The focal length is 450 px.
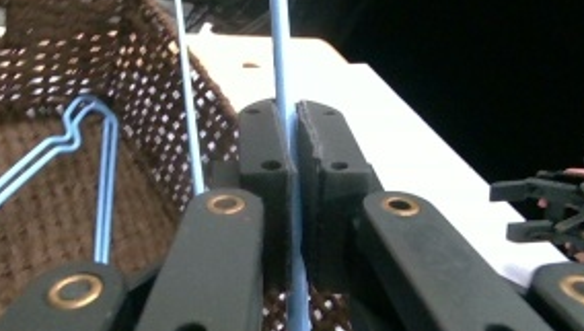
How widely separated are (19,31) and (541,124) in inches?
49.45

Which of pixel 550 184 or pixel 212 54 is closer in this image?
pixel 550 184

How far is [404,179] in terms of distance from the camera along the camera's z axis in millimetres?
589

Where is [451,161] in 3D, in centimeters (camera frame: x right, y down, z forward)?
(24.2, -0.5, 69.9)

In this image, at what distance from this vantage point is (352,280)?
0.089 metres

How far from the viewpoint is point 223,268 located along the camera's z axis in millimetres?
63

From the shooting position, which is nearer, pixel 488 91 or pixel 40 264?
pixel 40 264

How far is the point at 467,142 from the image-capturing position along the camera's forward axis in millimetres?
1347

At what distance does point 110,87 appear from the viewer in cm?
37.0

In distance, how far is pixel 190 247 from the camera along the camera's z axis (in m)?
0.067

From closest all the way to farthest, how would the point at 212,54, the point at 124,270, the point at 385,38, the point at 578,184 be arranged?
the point at 124,270 → the point at 578,184 → the point at 212,54 → the point at 385,38

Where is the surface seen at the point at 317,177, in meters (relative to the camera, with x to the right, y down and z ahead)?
(0.005, 0.003, 0.089)

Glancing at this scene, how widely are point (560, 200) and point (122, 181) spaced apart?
46.5cm

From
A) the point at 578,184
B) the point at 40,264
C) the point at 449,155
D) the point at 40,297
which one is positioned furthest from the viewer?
the point at 449,155

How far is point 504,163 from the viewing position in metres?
1.289

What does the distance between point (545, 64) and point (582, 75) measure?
87 millimetres

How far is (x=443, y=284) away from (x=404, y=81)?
1.456 metres

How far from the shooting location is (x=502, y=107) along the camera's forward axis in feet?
4.188

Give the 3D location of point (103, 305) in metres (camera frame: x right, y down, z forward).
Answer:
(-0.025, 0.019, 0.057)

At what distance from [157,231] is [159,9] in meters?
0.160

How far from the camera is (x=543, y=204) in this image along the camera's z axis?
0.550 meters

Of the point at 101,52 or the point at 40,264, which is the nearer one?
the point at 40,264

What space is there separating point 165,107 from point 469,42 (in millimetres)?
1197
